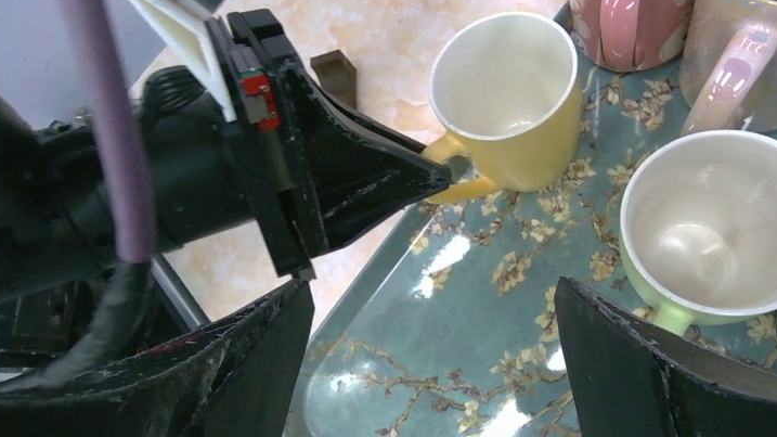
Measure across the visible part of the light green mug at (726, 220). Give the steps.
Physical size ≈ 8.1 cm
Endpoints: (705, 133), (751, 318)
Size in the image = sqrt((751 - 705)^2 + (318 - 133)^2) = 191 px
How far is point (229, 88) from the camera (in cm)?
15.4
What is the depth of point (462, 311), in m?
0.325
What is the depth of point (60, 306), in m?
0.320
